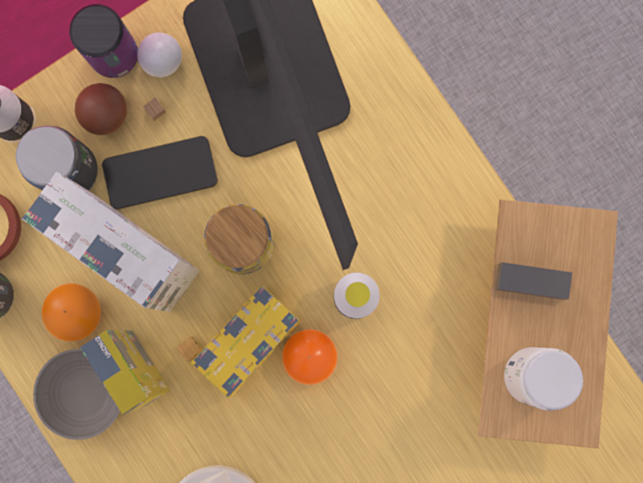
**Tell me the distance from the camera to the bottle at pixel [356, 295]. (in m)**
1.4

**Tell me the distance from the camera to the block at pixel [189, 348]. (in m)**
1.5

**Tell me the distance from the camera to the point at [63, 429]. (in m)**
1.5

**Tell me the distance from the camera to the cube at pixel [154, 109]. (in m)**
1.5

